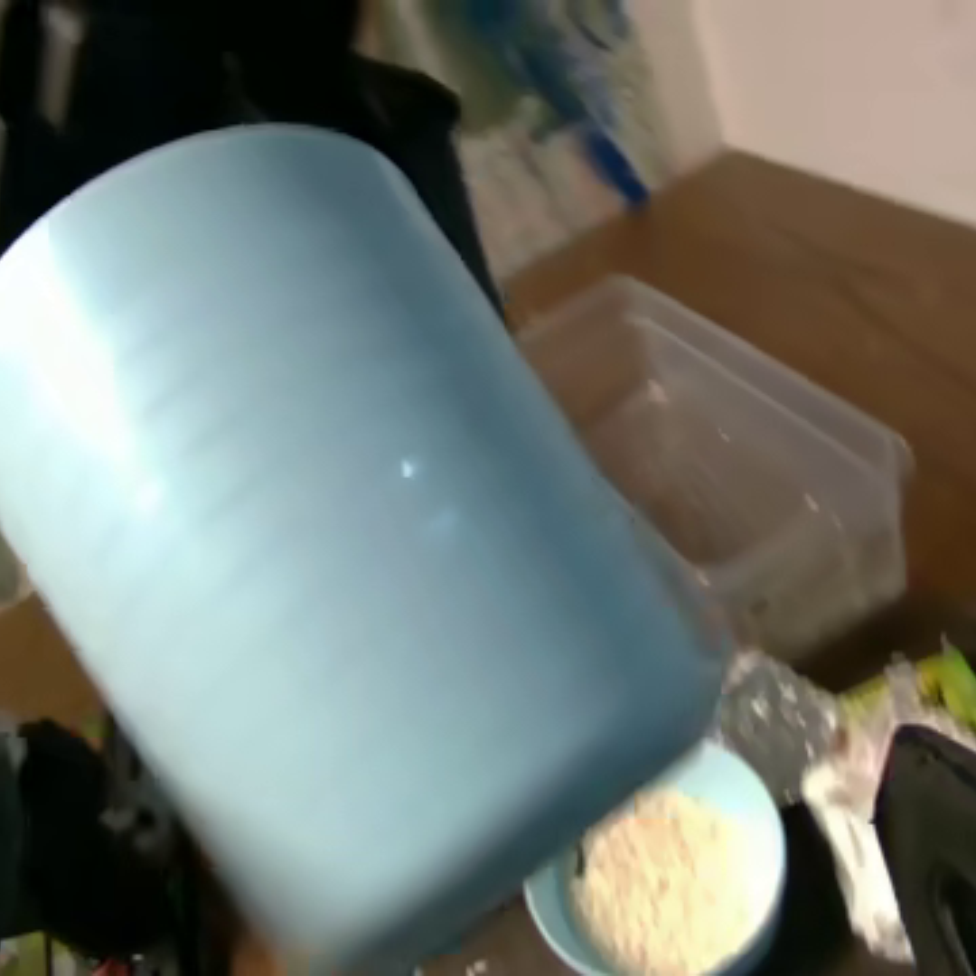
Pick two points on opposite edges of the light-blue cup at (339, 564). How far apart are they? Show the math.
Actual span ≈ 8.4 cm
Edges: (80, 189), (541, 856)
Span in the image = √((541 − 80)² + (856 − 189)²) = 811 px
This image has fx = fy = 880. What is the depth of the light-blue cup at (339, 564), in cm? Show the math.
Distance = focal length × actual span ÷ span in the image = 880 × 8.4 ÷ 811 = 9.1 cm
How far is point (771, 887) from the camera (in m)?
0.360
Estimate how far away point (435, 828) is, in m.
0.083
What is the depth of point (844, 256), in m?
0.750
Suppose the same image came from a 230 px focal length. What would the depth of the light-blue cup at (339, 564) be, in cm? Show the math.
Distance = focal length × actual span ÷ span in the image = 230 × 8.4 ÷ 811 = 2.4 cm
